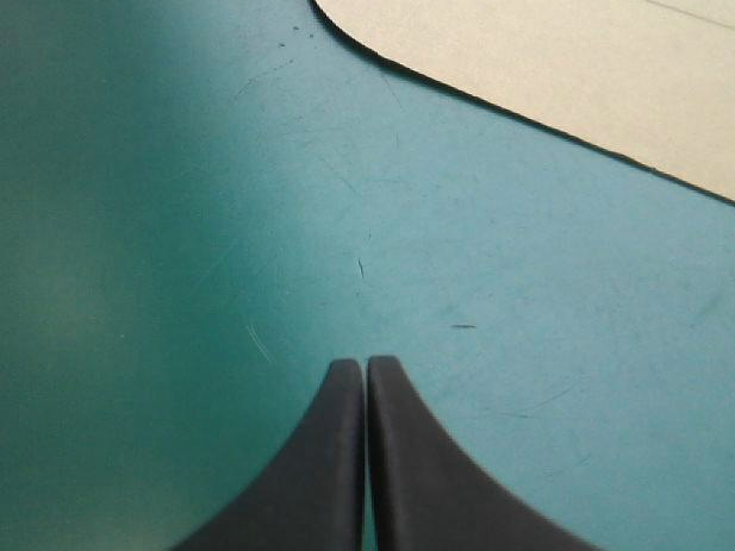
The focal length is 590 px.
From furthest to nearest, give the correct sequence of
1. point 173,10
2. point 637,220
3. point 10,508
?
point 173,10 > point 637,220 > point 10,508

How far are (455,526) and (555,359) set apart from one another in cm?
19.2

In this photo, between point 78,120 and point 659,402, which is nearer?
point 659,402

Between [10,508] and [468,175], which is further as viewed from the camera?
[468,175]

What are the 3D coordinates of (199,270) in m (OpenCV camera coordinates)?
(-0.076, -0.002, 0.265)

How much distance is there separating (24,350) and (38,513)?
6.7 cm

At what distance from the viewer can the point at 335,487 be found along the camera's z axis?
0.244 feet

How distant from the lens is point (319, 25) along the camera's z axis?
0.32 meters

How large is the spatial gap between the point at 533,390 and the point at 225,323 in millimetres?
131

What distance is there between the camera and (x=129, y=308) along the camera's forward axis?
25.9cm

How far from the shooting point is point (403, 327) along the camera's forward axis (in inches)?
9.92

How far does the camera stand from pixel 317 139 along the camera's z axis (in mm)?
288

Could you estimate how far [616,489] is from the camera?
226 millimetres

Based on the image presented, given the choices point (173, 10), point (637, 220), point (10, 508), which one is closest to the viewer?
point (10, 508)

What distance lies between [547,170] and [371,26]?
0.12 meters

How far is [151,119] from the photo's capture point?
29.7cm

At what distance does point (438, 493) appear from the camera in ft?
0.24

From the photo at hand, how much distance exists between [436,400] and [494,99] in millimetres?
152

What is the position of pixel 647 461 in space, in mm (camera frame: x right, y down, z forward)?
(105, 70, 229)

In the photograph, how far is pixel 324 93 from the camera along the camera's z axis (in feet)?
0.98

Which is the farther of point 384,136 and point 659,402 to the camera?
point 384,136

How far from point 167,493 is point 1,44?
0.26 m

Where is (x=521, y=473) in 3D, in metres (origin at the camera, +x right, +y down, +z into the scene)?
(0.058, 0.075, 0.229)
